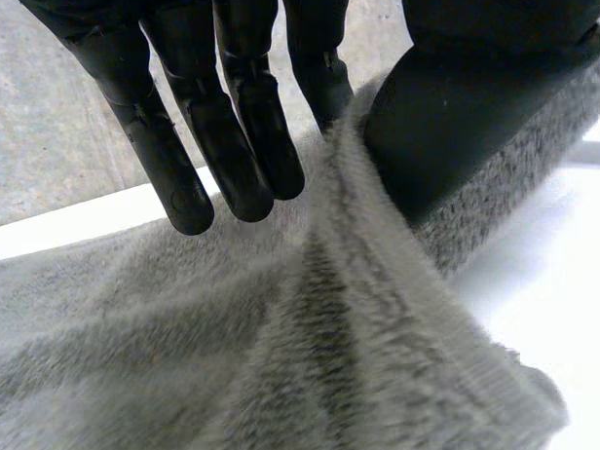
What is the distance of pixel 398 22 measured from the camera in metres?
0.878

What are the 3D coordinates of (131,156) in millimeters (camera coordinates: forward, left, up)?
(606, 268, 109)

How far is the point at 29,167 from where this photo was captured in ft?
1.747

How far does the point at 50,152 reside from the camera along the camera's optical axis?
1.782 feet

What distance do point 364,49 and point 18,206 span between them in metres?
0.715

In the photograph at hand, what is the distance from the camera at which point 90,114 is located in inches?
22.13

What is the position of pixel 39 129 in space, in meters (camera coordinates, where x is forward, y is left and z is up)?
(0.530, 0.362, 0.134)

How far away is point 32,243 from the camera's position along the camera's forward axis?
46.3 cm

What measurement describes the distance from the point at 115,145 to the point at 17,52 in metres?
0.162

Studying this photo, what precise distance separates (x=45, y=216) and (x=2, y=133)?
120 mm

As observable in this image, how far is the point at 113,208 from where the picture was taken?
1.760 feet

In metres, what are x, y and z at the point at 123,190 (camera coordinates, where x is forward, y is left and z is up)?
(0.608, 0.281, 0.055)

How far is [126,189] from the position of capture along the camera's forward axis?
60.9 cm

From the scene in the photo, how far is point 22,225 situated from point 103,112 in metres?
0.196

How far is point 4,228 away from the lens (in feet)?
1.701

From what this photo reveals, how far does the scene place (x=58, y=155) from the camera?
1.805ft
